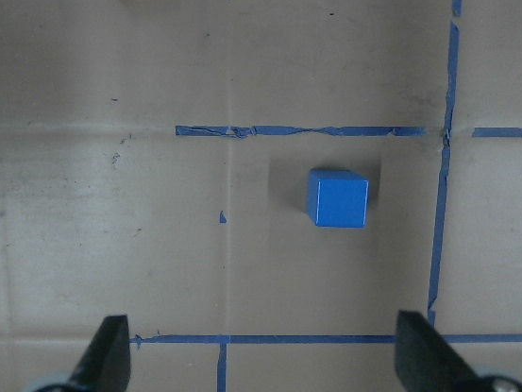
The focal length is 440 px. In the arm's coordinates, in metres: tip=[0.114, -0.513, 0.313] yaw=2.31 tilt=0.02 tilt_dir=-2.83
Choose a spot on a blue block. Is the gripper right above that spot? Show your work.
Blue block: at (337, 193)
Spot straight below the gripper: (236, 192)
Gap right in the image ≈ 0.095 m
Gap up in the image ≈ 0.006 m
Image right, in the arm's axes = (cos(yaw), sin(yaw)) = (cos(2.31), sin(2.31)) = (-0.674, 0.739)
Image up, in the arm's axes = (-sin(yaw), cos(yaw)) = (-0.739, -0.674)
Move = gap right × image right + gap up × image up = 0.095 × (-0.674, 0.739) + 0.006 × (-0.739, -0.674) = (-0.068, 0.066) m
Goal = tip + move = (0.114, -0.513) + (-0.068, 0.066) = (0.046, -0.447) m
Distance to move = √((-0.068)² + 0.066²) = 0.095 m
Lined up (within 0.02 m)? 0.095 ≥ 0.02, so no
